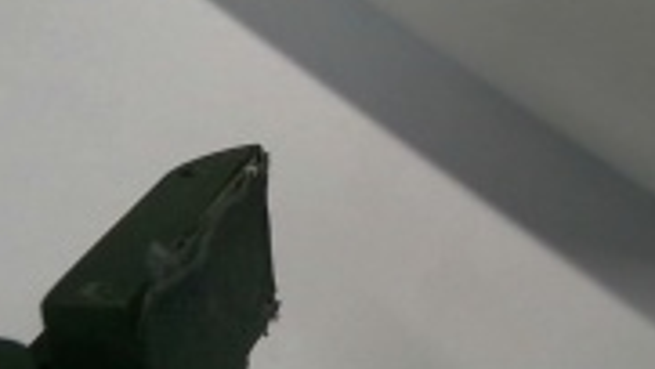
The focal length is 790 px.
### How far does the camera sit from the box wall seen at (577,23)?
~0.158m

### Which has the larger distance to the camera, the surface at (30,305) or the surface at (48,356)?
the surface at (30,305)

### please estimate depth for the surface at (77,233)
~0.208m

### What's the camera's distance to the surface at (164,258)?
~0.075m

